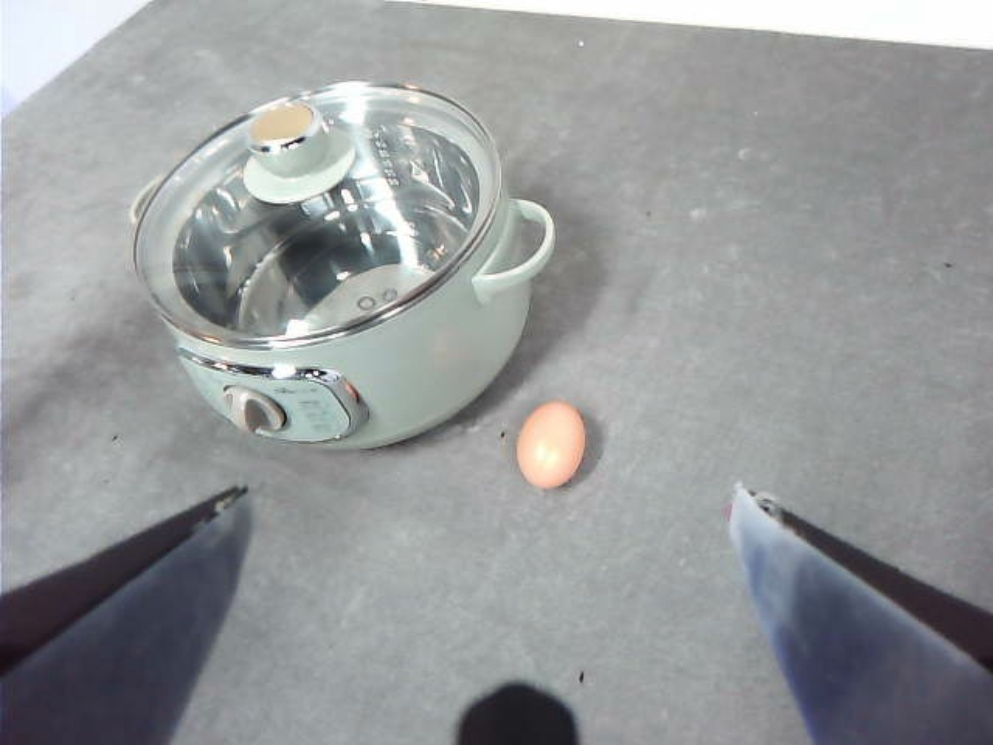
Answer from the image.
The sideways correction needed to align the end effector with the knob near [253, 412] is 152 mm to the left.
Counting only the direction the gripper points, the knob near [253, 412] is ahead of the jaw tips by 267 mm.
Measured sideways from the fingers, the position of the egg near [553, 433] is 28 mm to the right.
Only counting the approach direction, the egg near [553, 433] is forward of the fingertip plane by 276 mm.
